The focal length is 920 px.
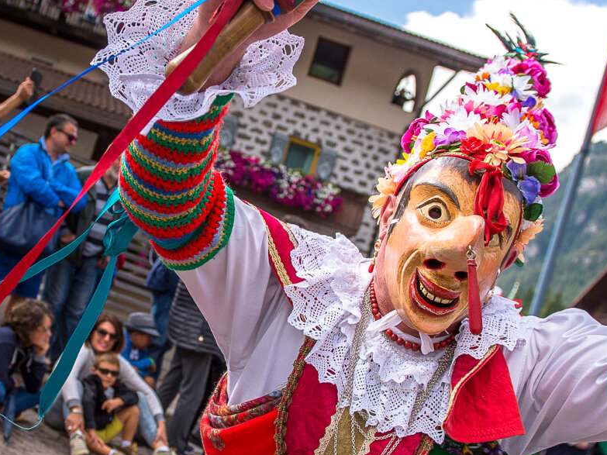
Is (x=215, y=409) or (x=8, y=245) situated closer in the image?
(x=215, y=409)

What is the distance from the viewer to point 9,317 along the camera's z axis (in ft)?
20.3

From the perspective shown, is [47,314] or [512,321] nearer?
[512,321]

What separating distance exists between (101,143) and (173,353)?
12137 mm

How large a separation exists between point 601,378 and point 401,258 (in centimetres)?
45

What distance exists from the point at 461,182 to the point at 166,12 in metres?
0.70

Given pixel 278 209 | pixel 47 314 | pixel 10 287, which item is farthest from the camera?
pixel 278 209

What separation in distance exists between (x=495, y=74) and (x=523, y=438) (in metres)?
0.80

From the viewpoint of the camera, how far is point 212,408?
1.97m

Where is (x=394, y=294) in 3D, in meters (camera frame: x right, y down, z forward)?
(0.18, 0.14, 1.89)

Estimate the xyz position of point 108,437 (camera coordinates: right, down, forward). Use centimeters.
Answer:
(-144, 156, 666)

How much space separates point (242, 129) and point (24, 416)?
1432cm

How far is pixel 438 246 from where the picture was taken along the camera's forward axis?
1.85m

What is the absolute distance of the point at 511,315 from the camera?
1.95m

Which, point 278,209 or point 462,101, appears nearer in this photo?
point 462,101

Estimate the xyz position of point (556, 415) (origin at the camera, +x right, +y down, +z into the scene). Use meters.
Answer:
(0.50, 0.38, 1.96)

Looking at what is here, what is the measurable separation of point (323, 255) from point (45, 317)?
4.66 metres

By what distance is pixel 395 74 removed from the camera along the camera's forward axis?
21068 mm

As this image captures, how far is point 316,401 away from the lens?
6.02 ft

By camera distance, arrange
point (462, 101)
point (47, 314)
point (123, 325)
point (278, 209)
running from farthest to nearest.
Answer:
point (278, 209), point (123, 325), point (47, 314), point (462, 101)

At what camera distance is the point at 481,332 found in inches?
73.5

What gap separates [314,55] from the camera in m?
20.7

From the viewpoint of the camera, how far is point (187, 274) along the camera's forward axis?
70.5 inches
